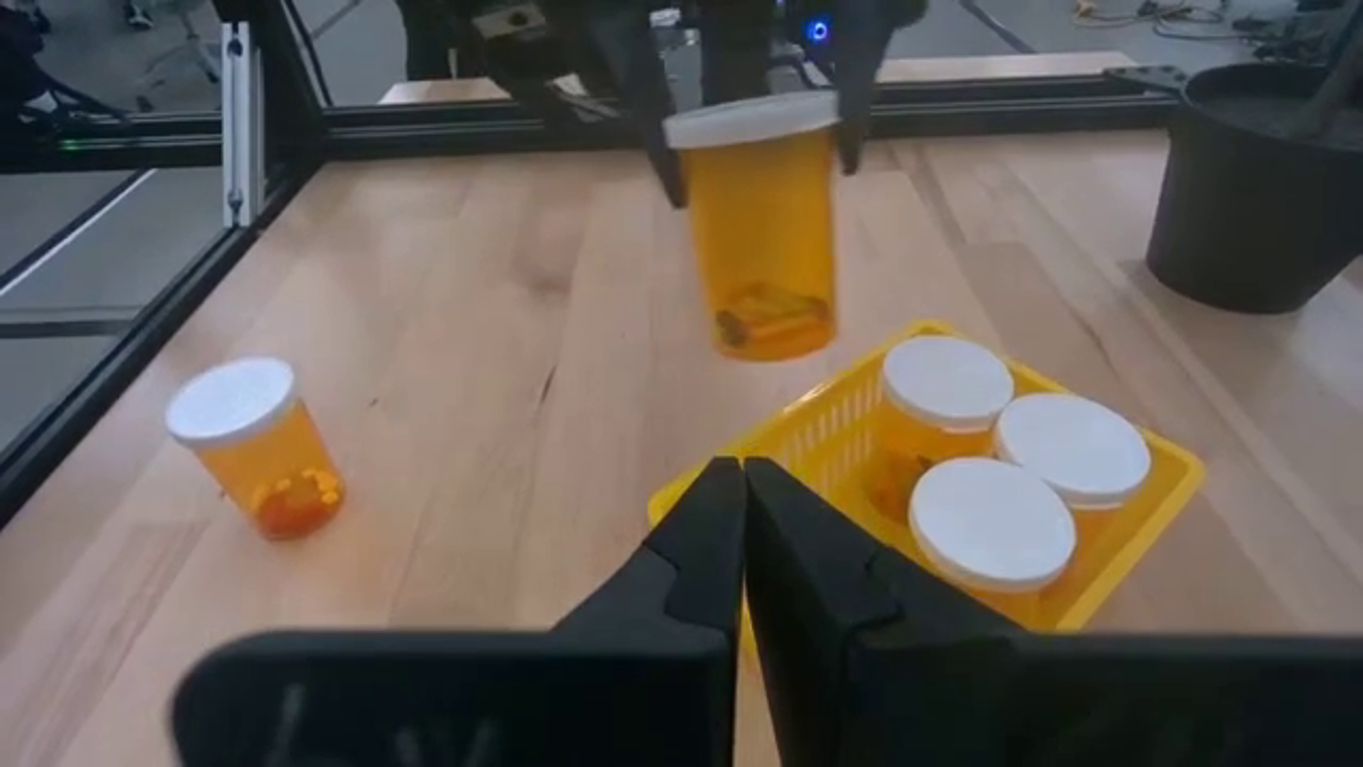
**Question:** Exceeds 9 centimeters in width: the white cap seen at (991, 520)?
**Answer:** no

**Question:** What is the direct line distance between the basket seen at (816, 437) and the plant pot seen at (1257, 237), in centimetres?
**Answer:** 27.1 centimeters

